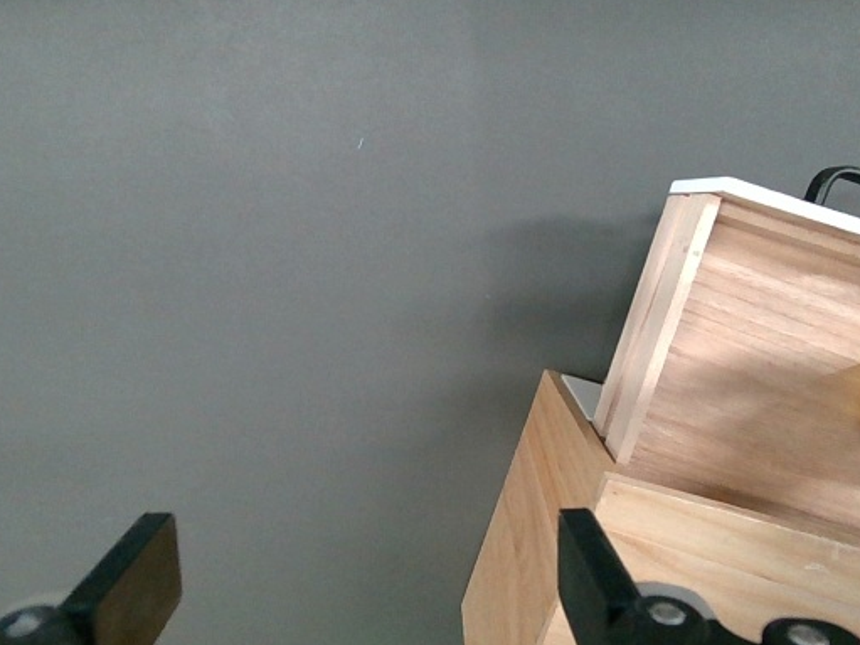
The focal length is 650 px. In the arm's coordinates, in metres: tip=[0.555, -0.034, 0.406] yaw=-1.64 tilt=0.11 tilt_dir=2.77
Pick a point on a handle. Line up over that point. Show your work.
Handle: at (823, 181)
Spot straight below the gripper: (416, 284)
Offset right in the image ≈ 0.260 m
Offset up in the image ≈ 0.085 m
Image right, in the arm's axes = (cos(yaw), sin(yaw)) = (cos(-1.64), sin(-1.64)) = (-0.069, -0.998)
Image up, in the arm's axes = (-sin(yaw), cos(yaw)) = (0.998, -0.069)
Move = offset right × image right + offset up × image up = 0.260 × (-0.069, -0.998) + 0.085 × (0.998, -0.069) = (0.067, -0.265) m
Goal = tip + move = (0.555, -0.034) + (0.067, -0.265) = (0.622, -0.299) m
Length of the move = √(0.067² + (-0.265)²) = 0.273 m
Lined up to begin with (within 0.02 m)? 0.273 ≥ 0.02, so no
